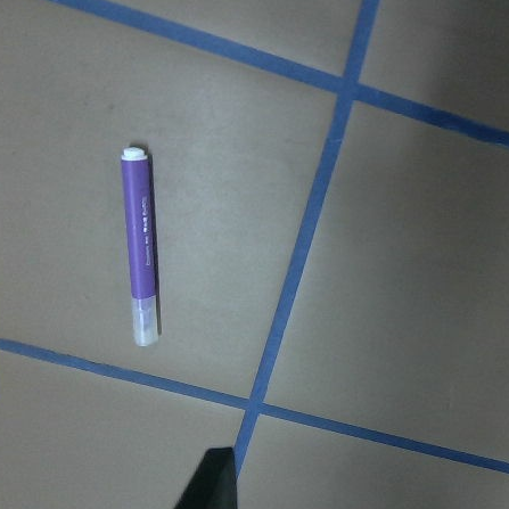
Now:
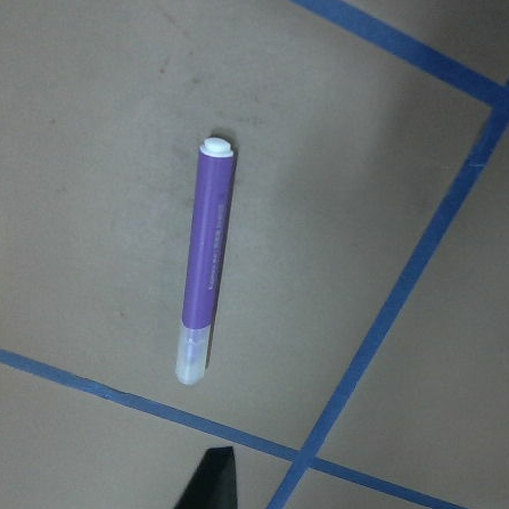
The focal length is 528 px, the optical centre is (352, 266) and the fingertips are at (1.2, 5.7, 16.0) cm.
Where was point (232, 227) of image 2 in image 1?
[158, 215]
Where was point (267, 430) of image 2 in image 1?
[218, 383]
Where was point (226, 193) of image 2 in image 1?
[146, 188]
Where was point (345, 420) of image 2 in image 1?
[280, 367]
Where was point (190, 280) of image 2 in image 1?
[131, 261]
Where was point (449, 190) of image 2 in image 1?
[319, 163]
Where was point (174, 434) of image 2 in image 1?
[144, 395]
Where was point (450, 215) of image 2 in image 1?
[325, 182]
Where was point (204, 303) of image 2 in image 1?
[145, 278]
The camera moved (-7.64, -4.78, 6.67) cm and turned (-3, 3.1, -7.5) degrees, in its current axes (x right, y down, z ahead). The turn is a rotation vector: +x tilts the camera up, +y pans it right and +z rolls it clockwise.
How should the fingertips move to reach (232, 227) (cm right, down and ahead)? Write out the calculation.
Match in image 1: (158, 215)
Lens distortion: small
With the camera's turn undone = (158, 215) rotated by (3, -3.1, 7.5) degrees = (134, 158)
Disparity in x = 134 − 232 = -98 px
Pixels from centre = 134 − 352 = -218 px
Depth = (focal length × move right − pixels from centre × move ahead) / disparity = (528 × (-7.64) − (-218) × 6.67) / (-98) = (-4033.92 − (-1454.06)) / (-98) = -2579.86 / (-98) = 26.3 cm
Right of the camera = (x − centre x) × depth / focal length = (232 − 352) × 26.3 / 528 = -6.0 cm
Down from the camera = (y − centre y) × depth / focal length = (227 − 266) × 26.3 / 528 = -1.9 cm
From the fingertips = (right, down, depth) − fingertips = (-6.0, -1.9, 26.3) − (1.2, 5.7, 16.0) = (-7.2, -7.6, 10.3) cm
Would the fingertips close on that exact spot? no
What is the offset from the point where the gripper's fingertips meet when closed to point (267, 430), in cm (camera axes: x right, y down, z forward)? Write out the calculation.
Match in image 1: (218, 383)
Lens distortion: small
With the camera's turn undone = (218, 383) rotated by (3, -3.1, 7.5) degrees = (176, 336)
Disparity in y = 336 − 430 = -94 px
Pixels from centre = 336 − 266 = 70 px
Depth = (focal length × move down − pixels from centre × move ahead) / disparity = (528 × (-4.78) − 70 × 6.67) / (-94) = (-2523.84 − 466.9) / (-94) = -2990.74 / (-94) = 31.8 cm
Right of the camera = (x − centre x) × depth / focal length = (267 − 352) × 31.8 / 528 = -5.1 cm
Down from the camera = (y − centre y) × depth / focal length = (430 − 266) × 31.8 / 528 = 9.9 cm
From the fingertips = (right, down, depth) − fingertips = (-5.1, 9.9, 31.8) − (1.2, 5.7, 16.0) = (-6.3, 4.2, 15.8) cm
Would the fingertips close on that exact spot? no
